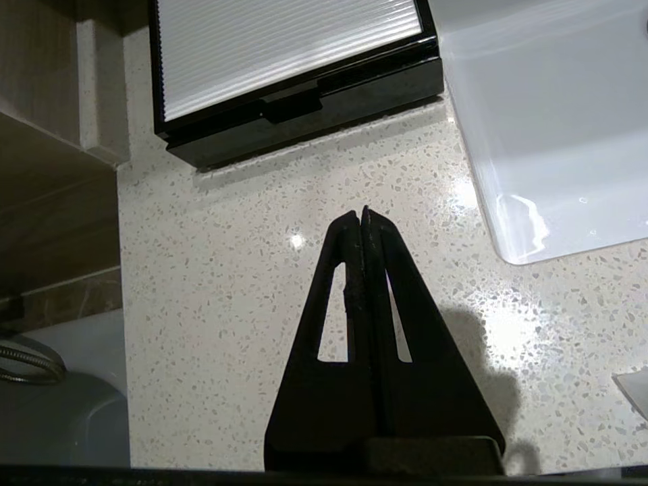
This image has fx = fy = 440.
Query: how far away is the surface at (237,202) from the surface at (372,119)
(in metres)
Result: 0.132 metres
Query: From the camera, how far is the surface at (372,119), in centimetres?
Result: 35.3 centimetres
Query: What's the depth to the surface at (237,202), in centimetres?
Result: 37.6 centimetres
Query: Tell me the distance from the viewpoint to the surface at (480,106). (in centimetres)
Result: 46.4 centimetres
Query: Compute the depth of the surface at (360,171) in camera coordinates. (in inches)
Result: 13.7 inches
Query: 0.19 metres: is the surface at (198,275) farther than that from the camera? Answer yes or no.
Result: yes
